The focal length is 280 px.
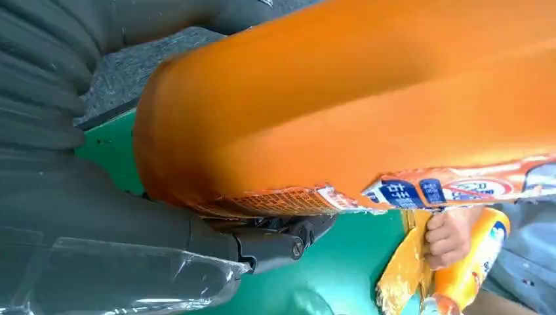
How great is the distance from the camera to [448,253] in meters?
0.478

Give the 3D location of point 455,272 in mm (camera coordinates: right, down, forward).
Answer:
(322, 205, 510)

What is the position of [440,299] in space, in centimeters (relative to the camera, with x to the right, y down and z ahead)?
(28.8, 24.9, 49.9)

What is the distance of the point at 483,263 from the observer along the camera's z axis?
53.4 centimetres

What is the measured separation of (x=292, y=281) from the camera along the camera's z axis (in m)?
0.279

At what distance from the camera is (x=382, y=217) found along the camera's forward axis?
1.268ft

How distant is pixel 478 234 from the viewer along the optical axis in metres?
0.554

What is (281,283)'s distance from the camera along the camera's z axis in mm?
269

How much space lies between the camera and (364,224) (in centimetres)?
35.6

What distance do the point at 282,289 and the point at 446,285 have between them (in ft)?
1.288

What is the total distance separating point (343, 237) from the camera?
328 mm

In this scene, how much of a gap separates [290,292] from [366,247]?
0.139 meters

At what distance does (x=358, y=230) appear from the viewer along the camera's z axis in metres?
0.348

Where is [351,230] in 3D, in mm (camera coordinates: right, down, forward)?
(87, 84, 337)
